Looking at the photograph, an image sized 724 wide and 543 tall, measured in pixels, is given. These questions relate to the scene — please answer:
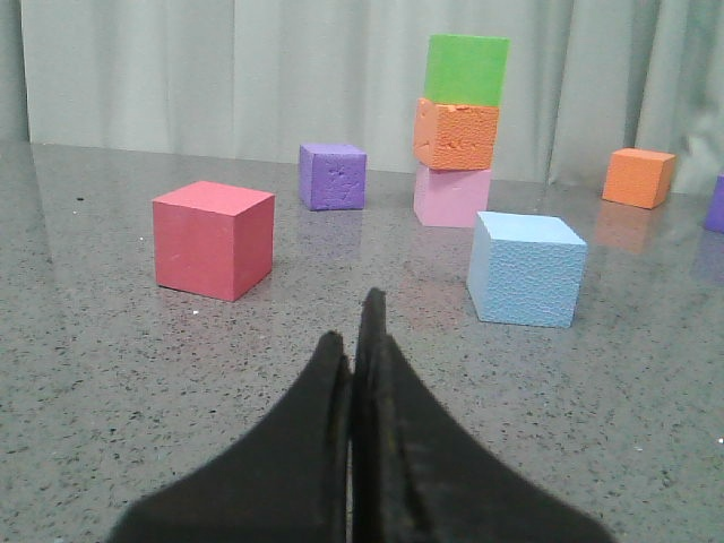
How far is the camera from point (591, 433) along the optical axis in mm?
266

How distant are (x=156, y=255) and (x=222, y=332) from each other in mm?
83

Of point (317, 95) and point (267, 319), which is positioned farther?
point (317, 95)

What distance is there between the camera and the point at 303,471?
0.066 metres

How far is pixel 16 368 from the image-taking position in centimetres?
28.4

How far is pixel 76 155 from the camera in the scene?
745 mm

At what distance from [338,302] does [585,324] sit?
166mm

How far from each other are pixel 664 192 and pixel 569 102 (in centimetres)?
16.5

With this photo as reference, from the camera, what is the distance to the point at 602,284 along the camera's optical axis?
44.2 cm

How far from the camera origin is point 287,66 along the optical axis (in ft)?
2.452

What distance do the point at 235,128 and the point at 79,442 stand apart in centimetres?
59.6

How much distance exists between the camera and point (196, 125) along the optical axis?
2.554 ft

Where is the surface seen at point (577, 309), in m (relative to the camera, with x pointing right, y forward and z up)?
(0.153, 0.396, -0.045)

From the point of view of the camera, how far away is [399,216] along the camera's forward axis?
1.909ft

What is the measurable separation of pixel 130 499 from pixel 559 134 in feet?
2.255

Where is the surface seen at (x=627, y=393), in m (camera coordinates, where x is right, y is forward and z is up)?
(0.142, 0.300, -0.079)

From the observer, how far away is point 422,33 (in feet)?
2.397

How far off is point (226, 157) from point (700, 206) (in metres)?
0.630

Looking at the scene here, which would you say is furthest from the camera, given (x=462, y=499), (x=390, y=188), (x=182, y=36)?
(x=182, y=36)

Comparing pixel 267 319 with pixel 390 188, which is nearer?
pixel 267 319

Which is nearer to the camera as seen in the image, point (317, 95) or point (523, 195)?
point (523, 195)

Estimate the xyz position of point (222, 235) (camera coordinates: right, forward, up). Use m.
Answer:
(-0.090, 0.355, 0.007)

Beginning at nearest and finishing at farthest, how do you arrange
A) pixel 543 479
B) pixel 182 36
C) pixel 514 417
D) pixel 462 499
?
1. pixel 462 499
2. pixel 543 479
3. pixel 514 417
4. pixel 182 36
